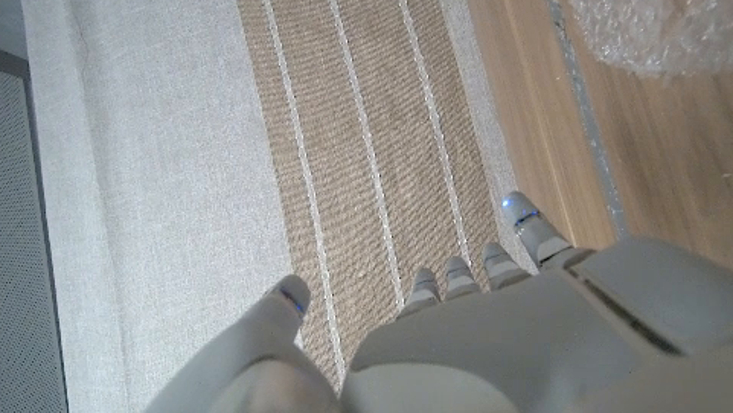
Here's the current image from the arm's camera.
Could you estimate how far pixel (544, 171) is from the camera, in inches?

approx. 13.5 inches

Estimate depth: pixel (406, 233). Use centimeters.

approx. 51.1 centimeters

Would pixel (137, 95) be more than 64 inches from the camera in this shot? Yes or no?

no

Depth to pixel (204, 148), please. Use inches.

approx. 24.0 inches

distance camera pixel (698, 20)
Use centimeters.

approx. 12.1 centimeters

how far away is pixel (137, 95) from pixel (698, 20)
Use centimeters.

approx. 76.4 centimeters

